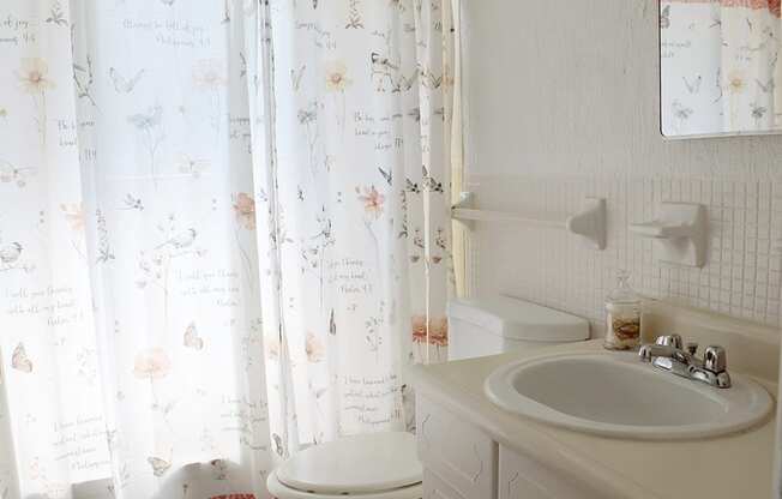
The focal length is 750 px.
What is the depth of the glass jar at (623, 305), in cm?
147.6
